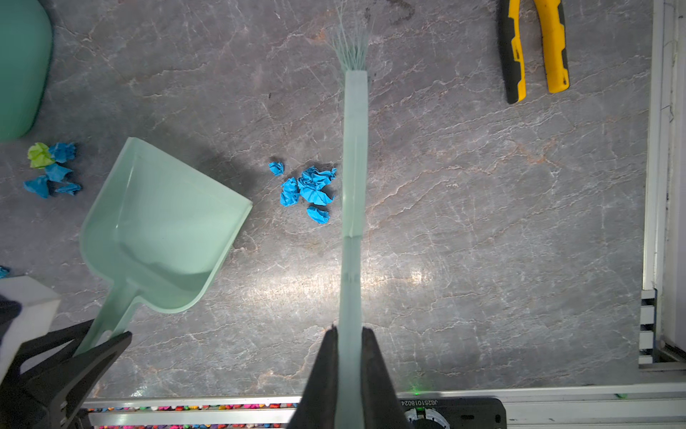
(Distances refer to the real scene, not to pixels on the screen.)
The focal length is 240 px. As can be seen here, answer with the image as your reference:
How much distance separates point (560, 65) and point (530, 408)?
1.167ft

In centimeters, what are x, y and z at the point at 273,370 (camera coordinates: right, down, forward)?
(-9.8, 20.5, 32.1)

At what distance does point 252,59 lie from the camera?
26.4cm

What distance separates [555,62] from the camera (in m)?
0.220

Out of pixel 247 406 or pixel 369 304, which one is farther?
pixel 247 406

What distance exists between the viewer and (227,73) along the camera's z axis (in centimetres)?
27.0

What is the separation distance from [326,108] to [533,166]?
22.4cm

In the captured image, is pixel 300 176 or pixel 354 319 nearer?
pixel 354 319

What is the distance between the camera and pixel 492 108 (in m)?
0.245

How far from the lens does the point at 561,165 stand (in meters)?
0.245

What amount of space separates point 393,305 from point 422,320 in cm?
3.8

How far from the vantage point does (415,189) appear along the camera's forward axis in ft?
0.870

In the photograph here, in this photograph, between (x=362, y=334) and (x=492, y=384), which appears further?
(x=492, y=384)

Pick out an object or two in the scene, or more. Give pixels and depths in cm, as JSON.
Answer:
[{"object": "white code", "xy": [419, 403], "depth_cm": 30.1}, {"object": "dustpan", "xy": [159, 222], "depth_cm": 26.5}, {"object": "black base block", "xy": [463, 412], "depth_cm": 30.3}, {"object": "desk", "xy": [482, 222], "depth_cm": 26.2}]

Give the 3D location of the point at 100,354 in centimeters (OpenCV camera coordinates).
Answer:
(-21.5, 12.0, 20.9)

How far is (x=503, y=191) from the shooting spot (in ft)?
0.837

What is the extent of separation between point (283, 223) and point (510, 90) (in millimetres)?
270

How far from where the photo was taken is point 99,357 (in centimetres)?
20.8
